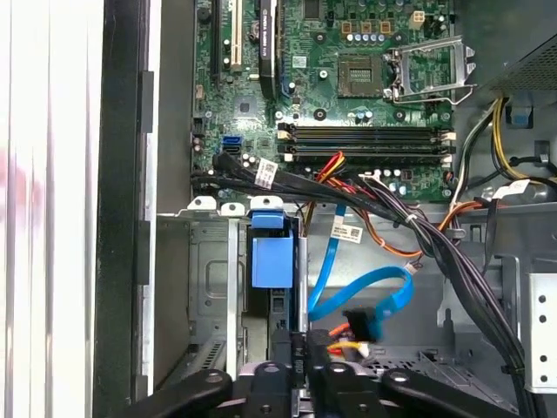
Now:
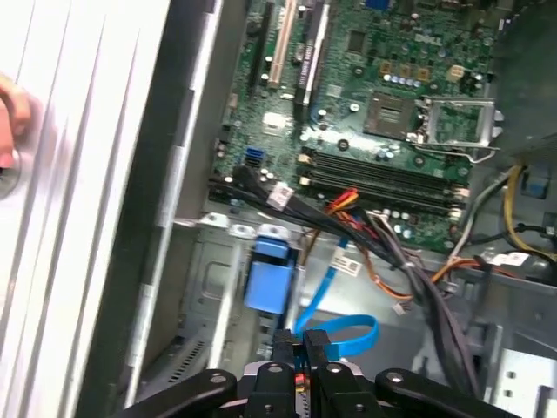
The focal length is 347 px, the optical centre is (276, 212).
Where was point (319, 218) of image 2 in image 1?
[311, 188]
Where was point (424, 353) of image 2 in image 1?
[446, 305]
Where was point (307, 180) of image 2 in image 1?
[291, 156]
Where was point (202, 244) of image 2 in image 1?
[197, 245]
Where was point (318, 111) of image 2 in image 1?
[288, 85]
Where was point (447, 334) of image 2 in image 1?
[466, 279]
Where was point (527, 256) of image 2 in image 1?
[528, 182]
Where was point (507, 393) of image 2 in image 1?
[543, 318]
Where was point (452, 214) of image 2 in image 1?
[443, 160]
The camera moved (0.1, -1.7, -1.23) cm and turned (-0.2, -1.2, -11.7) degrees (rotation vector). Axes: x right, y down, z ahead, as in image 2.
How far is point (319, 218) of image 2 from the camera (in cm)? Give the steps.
Same point in image 1: (311, 188)
Lens distortion: small
Corrected for the turn = (311, 188) rotated by (0.2, 1.2, 11.7) degrees = (323, 195)
Disparity in y = 195 - 218 = -23 px
Pixels from centre = 195 - 212 = -17 px
Depth = (focal length * move down - pixels from centre * move ahead) / disparity = (347 * (-1.7) - (-17) * (-1.23)) / (-23) = (-589.9 - 20.91) / (-23) = -610.81 / (-23) = 26.6 cm
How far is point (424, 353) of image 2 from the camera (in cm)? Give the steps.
Same point in image 1: (446, 305)
Lens distortion: small
Corrected for the turn = (446, 305) rotated by (0.2, 1.2, 11.7) degrees = (432, 338)
Disparity in y = 338 - 353 = -15 px
Pixels from centre = 338 - 212 = 126 px
Depth = (focal length * move down - pixels from centre * move ahead) / disparity = (347 * (-1.7) - 126 * (-1.23)) / (-15) = (-589.9 - (-154.98)) / (-15) = -434.92 / (-15) = 29.0 cm
